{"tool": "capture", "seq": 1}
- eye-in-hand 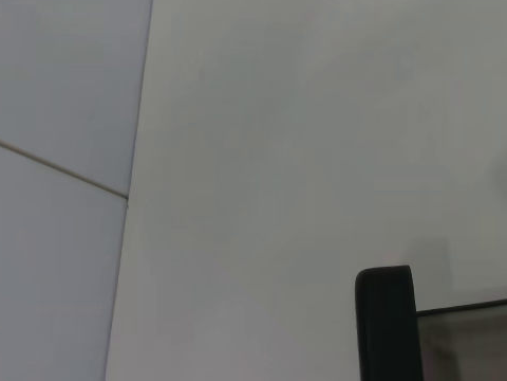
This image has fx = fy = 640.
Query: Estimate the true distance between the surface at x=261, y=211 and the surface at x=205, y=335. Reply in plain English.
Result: They're about 3.1 inches apart.
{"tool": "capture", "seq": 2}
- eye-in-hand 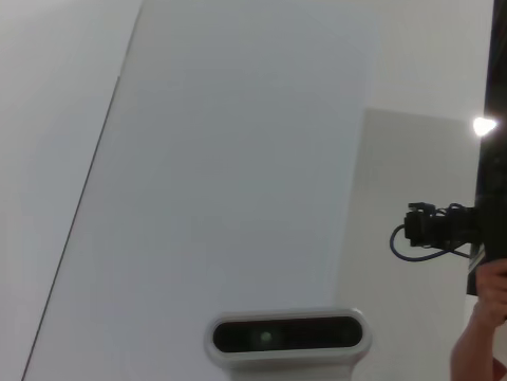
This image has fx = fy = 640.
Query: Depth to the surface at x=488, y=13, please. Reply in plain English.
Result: 91.7 inches or so.
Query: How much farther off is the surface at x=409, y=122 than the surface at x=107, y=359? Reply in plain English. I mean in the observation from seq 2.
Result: 52.1 inches, approximately.
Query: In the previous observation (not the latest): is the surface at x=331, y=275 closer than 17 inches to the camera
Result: Yes
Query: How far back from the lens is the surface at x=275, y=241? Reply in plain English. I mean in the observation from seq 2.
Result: Approximately 36.4 inches.
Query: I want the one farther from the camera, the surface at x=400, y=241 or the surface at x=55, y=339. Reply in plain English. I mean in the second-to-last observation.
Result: the surface at x=55, y=339
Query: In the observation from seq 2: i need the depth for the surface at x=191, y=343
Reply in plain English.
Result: About 34.1 inches from the camera.
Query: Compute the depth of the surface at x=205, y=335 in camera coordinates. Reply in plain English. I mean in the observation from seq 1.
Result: Close to 14.5 inches.
